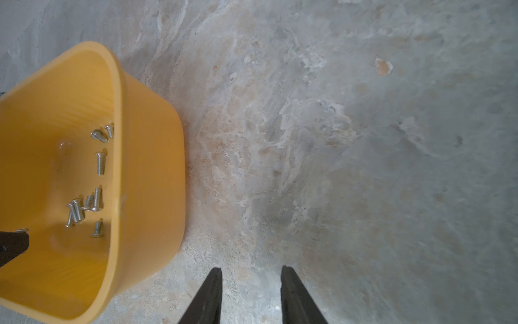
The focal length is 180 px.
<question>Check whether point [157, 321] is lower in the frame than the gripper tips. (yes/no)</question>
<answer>yes</answer>
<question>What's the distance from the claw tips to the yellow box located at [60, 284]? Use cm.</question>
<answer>20.2 cm</answer>
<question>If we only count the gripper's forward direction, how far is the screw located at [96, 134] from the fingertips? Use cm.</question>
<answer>13.6 cm</answer>
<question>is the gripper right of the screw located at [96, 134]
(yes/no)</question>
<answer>yes</answer>
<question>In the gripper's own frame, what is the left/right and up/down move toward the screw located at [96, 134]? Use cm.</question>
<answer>left by 17.6 cm and up by 3.2 cm</answer>
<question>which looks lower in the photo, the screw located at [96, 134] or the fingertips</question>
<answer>the fingertips</answer>
